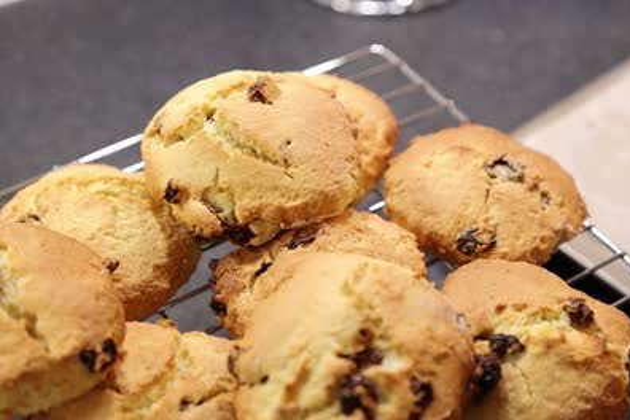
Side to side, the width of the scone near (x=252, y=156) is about 7 centimetres.
